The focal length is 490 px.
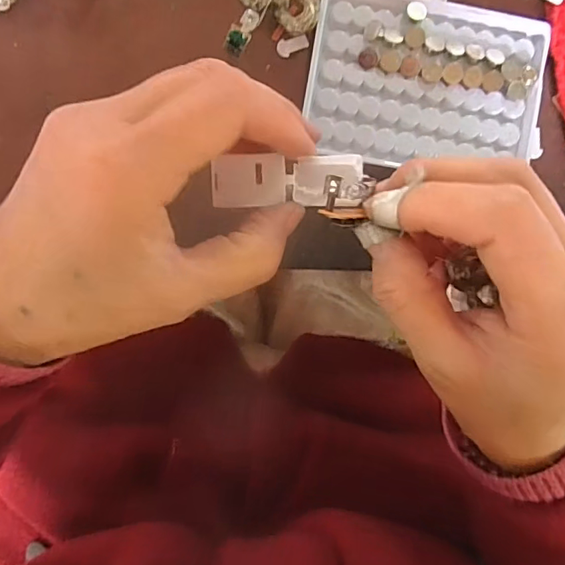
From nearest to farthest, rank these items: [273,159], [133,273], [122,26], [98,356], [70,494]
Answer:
[133,273] < [273,159] < [122,26] < [70,494] < [98,356]

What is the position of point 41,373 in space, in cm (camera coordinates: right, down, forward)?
(-8.0, 2.9, 17.5)

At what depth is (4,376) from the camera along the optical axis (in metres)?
0.168

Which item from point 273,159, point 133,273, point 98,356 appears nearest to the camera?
point 133,273

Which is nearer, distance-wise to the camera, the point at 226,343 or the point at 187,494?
the point at 187,494

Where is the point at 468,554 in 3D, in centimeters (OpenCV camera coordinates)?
(10.1, 14.3, 27.7)

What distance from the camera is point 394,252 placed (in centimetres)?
16.1

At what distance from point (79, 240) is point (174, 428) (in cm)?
25.0

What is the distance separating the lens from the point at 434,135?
0.267 m

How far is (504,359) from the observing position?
15.6 cm

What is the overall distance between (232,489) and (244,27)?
282 millimetres

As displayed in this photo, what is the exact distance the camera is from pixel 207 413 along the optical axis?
37.4 cm

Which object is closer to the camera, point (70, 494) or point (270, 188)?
point (270, 188)

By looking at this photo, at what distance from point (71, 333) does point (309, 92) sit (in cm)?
17.3

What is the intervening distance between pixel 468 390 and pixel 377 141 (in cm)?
15.1

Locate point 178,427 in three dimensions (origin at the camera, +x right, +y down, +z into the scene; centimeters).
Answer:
(-7.2, 10.0, 36.7)

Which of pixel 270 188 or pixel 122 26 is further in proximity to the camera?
pixel 122 26

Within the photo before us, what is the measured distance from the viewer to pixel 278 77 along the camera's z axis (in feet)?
0.865

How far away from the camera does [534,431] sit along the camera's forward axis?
0.169m

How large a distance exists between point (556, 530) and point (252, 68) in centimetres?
25.3

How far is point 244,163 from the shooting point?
18.0 cm

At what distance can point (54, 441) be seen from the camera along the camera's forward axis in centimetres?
35.1
